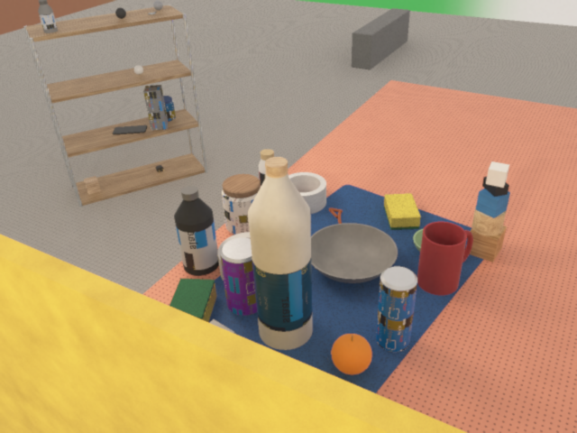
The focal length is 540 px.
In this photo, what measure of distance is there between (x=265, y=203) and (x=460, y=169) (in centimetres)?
74.3

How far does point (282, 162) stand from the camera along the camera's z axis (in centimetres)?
72.0

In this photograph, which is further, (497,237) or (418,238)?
(418,238)

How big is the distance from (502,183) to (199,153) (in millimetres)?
2111

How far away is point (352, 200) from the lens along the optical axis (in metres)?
1.22

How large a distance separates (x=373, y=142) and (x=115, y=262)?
1181 mm

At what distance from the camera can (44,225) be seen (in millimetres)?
2356

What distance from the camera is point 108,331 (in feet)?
1.32

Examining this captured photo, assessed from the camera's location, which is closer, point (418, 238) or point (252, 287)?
point (252, 287)

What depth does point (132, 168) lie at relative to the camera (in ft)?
9.05

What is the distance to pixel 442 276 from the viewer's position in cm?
92.6

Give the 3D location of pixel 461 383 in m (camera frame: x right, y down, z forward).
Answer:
(0.252, 0.244, 0.794)

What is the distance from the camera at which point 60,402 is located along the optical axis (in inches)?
21.17

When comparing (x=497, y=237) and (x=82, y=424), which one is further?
(x=497, y=237)

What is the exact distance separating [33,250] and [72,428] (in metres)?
0.23

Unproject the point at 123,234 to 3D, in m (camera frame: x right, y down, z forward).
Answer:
(-0.692, 0.074, 2.277)

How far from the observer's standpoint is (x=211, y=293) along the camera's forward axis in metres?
0.93
